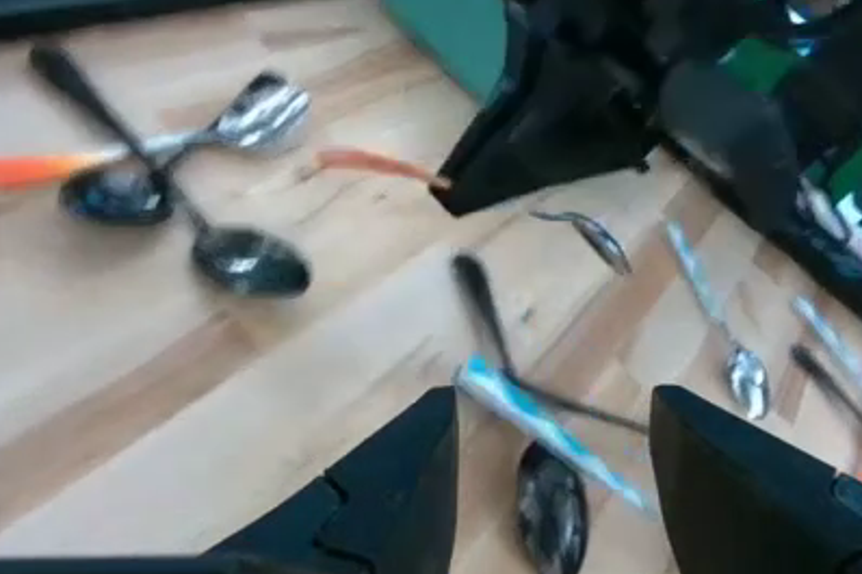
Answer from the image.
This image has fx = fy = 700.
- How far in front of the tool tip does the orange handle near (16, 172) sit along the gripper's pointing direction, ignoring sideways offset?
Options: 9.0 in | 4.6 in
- 9.0 in
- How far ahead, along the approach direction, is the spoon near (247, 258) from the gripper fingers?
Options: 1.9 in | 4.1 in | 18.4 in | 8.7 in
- 8.7 in
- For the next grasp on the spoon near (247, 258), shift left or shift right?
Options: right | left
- left
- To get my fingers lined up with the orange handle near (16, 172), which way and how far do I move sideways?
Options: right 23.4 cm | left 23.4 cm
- left 23.4 cm
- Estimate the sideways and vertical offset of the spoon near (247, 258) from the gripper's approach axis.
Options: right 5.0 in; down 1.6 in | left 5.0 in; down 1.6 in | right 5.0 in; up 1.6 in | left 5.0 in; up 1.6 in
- left 5.0 in; down 1.6 in
